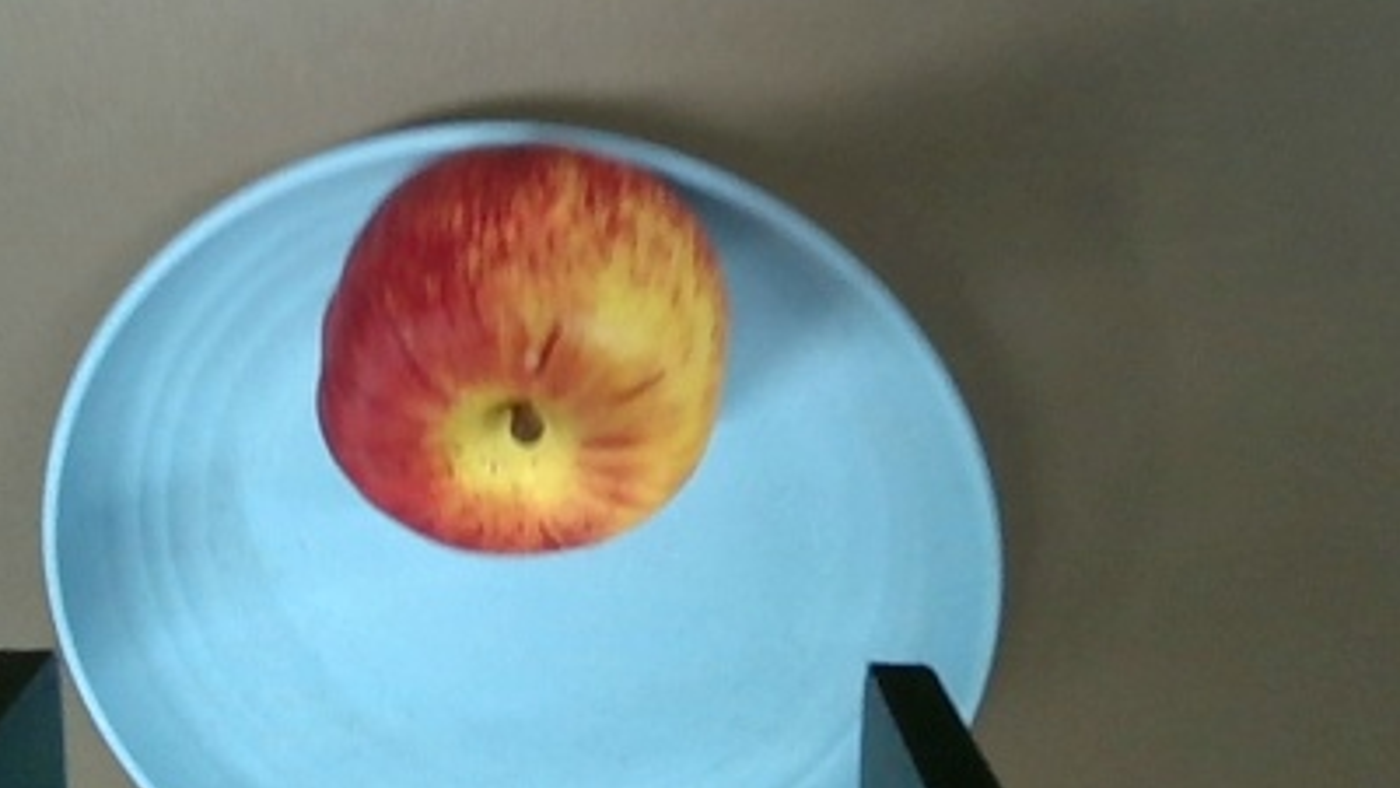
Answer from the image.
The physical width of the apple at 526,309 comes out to 7cm.
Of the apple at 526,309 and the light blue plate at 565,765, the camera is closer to the apple.
